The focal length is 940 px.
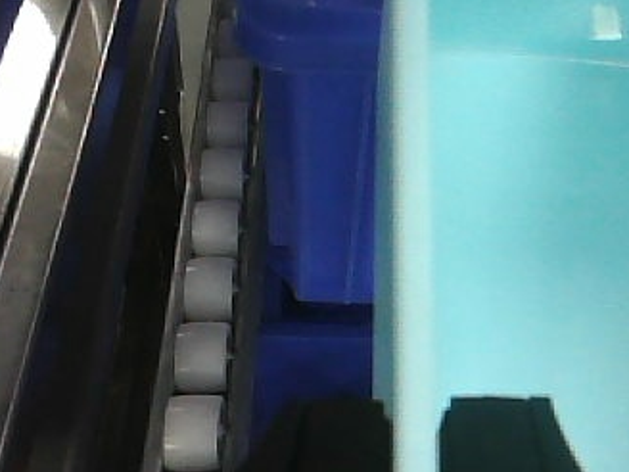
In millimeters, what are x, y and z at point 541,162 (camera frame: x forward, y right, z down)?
(224, 54, -18)

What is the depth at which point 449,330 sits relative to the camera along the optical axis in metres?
0.220

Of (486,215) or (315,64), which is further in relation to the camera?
(315,64)

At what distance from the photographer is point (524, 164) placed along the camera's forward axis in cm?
22.5

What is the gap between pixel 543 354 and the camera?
0.683 ft

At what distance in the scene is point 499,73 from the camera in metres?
0.237

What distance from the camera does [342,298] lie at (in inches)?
18.06

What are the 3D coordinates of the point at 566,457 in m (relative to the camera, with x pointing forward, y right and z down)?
(0.094, 0.025, 0.022)

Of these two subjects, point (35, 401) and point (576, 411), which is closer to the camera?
point (576, 411)

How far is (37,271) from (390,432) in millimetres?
351

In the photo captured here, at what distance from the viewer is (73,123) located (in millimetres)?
489

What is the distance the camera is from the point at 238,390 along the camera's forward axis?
0.430 meters

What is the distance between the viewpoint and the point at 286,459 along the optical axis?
97mm

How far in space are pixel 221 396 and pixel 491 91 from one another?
0.233 m

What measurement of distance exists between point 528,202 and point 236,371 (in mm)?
241

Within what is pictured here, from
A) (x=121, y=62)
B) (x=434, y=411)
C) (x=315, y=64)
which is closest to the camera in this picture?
(x=434, y=411)

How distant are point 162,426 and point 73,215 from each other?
10.9 cm

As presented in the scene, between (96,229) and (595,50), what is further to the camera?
(96,229)

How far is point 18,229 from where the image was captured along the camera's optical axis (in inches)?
17.50

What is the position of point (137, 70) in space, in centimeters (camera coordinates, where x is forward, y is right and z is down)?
(54.9, -10.1, -9.5)

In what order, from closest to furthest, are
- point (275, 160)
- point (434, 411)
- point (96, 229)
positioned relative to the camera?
point (434, 411) < point (275, 160) < point (96, 229)

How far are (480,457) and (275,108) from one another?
0.899ft

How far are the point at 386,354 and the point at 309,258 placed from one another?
30.6 centimetres
